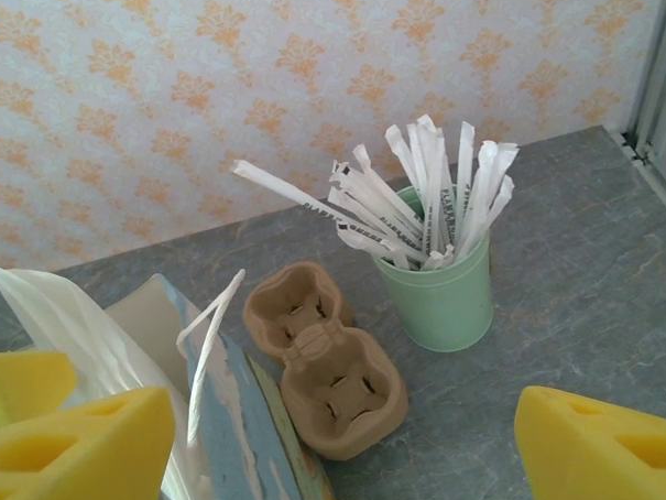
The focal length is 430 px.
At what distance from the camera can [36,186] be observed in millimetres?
646

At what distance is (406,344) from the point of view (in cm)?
48.7

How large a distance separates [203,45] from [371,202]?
0.290 meters

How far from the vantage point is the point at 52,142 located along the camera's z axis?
58.9 cm

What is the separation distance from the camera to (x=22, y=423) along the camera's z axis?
0.075 m

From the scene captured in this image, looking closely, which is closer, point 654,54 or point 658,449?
point 658,449

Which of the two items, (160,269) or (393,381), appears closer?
(393,381)

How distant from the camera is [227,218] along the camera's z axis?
0.710 m

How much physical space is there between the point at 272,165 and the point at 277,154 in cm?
2.2

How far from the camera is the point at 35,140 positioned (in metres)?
0.585

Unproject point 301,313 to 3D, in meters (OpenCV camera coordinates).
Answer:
(-0.037, 0.075, 0.511)

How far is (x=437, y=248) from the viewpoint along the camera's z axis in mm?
413

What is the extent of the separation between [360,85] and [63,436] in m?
0.531

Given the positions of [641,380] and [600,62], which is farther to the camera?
[600,62]

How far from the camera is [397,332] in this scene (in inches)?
19.64

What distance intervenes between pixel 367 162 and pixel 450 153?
0.292 metres

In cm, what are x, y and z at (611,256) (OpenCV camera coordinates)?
(31.3, 0.7, 47.3)
